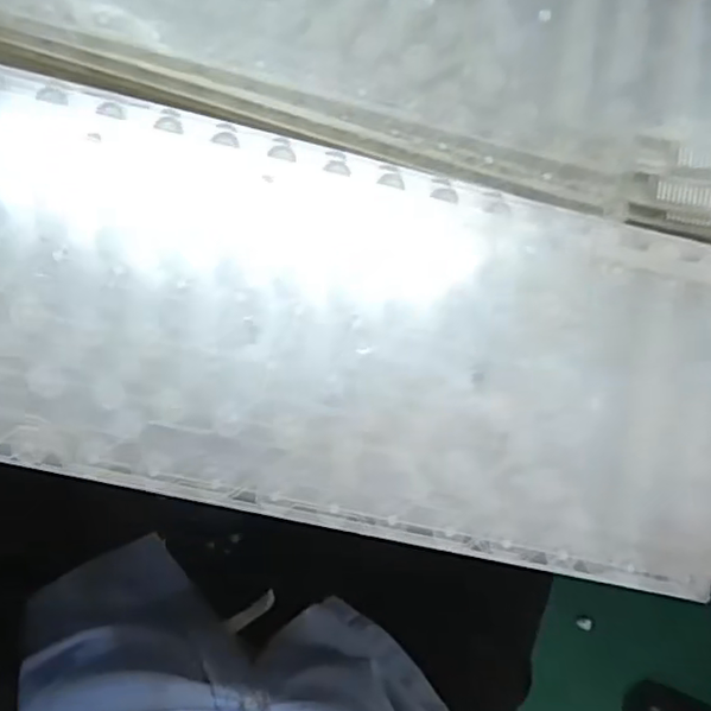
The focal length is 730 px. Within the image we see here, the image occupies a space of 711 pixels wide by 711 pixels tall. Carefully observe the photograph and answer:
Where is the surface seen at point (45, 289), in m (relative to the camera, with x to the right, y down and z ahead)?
(-0.097, -0.020, 0.214)

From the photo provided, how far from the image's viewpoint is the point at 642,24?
318 millimetres

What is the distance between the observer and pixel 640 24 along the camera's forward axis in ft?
1.04

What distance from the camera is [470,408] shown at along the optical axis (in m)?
0.24

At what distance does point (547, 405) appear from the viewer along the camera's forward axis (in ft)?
0.82

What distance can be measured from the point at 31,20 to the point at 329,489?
0.19m

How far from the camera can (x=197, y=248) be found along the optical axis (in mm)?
229

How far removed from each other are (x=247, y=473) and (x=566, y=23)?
0.720 feet

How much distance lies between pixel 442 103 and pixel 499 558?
166mm

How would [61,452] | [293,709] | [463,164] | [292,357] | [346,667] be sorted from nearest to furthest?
[61,452]
[292,357]
[463,164]
[293,709]
[346,667]

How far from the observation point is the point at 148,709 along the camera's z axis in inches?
14.03

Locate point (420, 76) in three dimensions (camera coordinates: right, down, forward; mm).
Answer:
(21, -103, 286)

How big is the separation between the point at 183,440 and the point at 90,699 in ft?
0.77

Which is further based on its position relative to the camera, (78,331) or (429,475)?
(429,475)

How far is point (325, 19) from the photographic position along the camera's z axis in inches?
11.02

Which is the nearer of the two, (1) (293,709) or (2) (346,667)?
(1) (293,709)

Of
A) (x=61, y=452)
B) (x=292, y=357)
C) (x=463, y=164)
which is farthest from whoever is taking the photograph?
(x=463, y=164)

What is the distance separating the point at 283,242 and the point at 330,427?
6.1cm

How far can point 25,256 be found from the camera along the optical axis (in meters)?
0.21

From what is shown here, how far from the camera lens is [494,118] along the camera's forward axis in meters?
0.29

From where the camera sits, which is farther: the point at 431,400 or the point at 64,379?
the point at 431,400

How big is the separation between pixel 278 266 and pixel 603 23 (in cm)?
17.7

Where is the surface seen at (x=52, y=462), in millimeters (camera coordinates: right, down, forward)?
(-93, 33, 207)
